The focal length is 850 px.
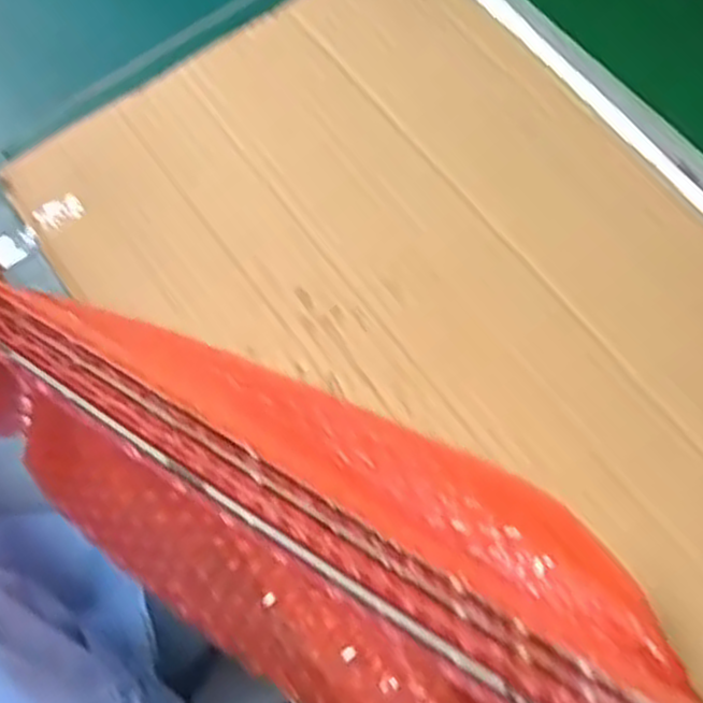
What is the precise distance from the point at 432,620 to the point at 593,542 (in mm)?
153

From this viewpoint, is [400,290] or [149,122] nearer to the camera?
[149,122]

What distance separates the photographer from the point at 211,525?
0.375 meters

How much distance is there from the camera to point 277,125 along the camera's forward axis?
0.464m

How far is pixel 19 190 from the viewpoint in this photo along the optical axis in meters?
0.421

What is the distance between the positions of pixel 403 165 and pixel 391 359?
12.2 centimetres

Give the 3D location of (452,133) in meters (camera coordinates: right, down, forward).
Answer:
(0.055, -0.125, 0.488)

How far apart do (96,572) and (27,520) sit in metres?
0.060

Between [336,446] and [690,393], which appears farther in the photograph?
[690,393]

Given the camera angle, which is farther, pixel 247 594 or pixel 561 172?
pixel 561 172

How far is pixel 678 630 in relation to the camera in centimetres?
45.7

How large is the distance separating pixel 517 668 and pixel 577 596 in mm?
124

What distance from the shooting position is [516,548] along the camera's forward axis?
382 mm

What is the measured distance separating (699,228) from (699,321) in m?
0.049

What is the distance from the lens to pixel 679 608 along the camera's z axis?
0.460 m

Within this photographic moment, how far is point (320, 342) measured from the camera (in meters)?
0.414

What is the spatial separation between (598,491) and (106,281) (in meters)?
0.278

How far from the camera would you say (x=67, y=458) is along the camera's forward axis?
0.380 meters

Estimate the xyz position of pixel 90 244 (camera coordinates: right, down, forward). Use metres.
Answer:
(-0.138, -0.056, 0.430)

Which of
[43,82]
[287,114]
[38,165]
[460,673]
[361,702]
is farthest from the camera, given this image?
[43,82]

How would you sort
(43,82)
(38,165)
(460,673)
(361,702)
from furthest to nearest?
1. (43,82)
2. (38,165)
3. (361,702)
4. (460,673)

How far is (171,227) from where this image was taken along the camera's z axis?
44.8 centimetres

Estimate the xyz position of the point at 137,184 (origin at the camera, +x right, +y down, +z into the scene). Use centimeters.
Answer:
(-11.4, -8.9, 43.6)
